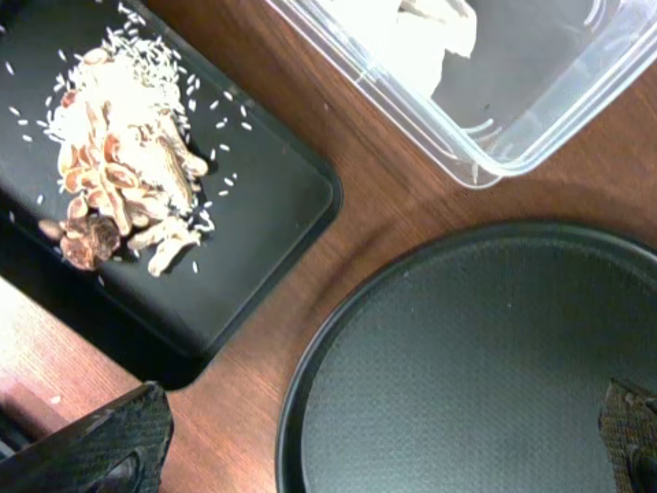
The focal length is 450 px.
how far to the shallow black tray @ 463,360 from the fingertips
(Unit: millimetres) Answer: Right now, the shallow black tray @ 463,360 is 250 mm from the gripper tips.
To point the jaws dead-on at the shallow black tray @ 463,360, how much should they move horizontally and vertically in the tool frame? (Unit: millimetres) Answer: The sideways and vertical offset from the gripper's axis to the shallow black tray @ 463,360 is 55 mm to the right and 150 mm down.
